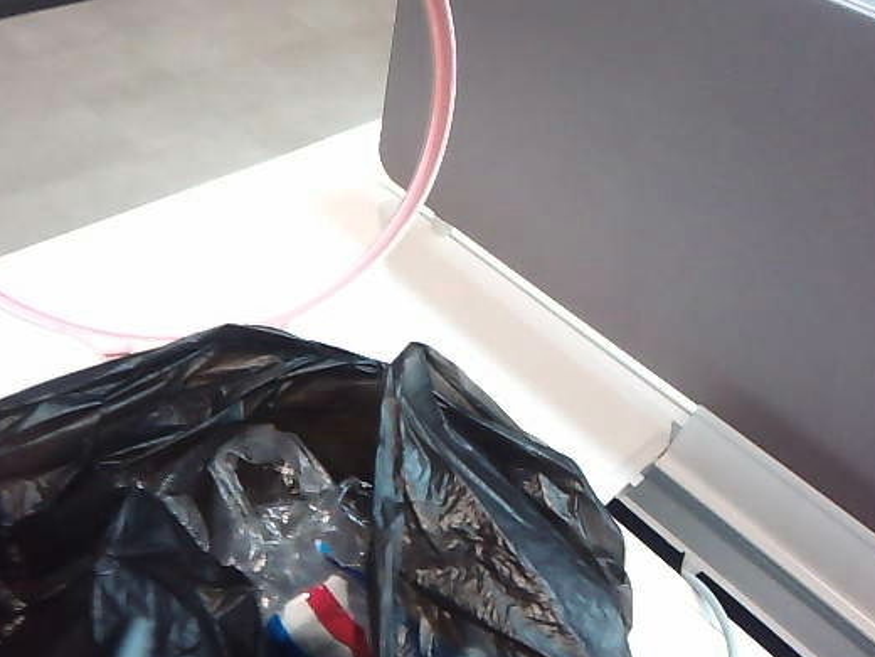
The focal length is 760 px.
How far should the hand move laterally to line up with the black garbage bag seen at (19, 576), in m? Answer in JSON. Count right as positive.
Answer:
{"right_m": -0.102}
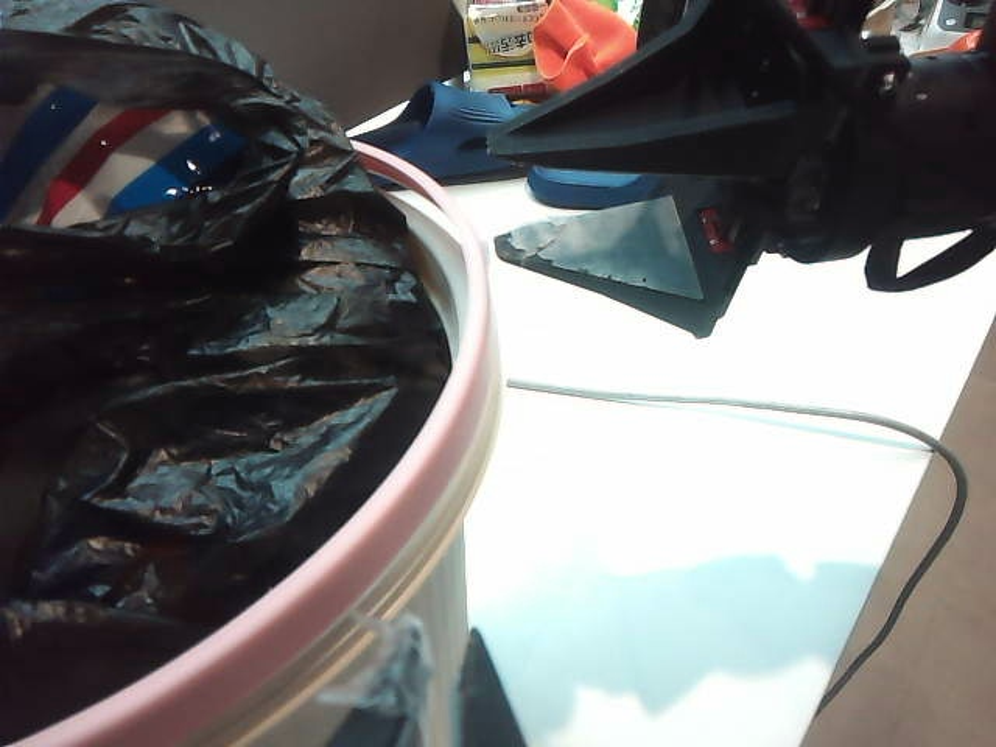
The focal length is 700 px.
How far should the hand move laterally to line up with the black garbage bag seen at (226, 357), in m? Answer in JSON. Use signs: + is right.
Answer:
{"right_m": -0.065}
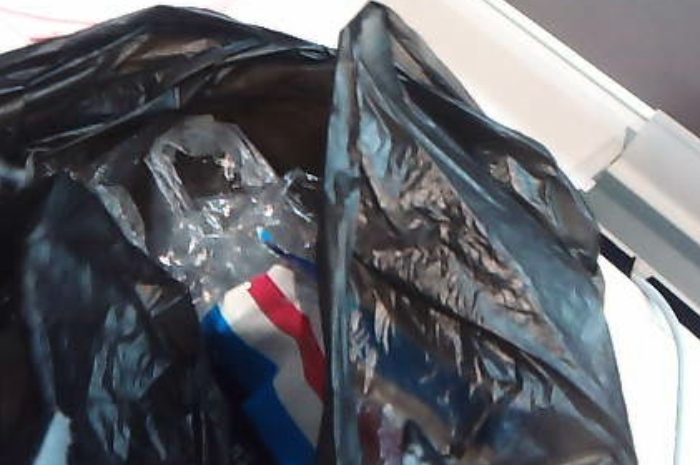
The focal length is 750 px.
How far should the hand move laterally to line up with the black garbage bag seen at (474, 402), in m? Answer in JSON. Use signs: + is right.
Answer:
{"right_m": 0.041}
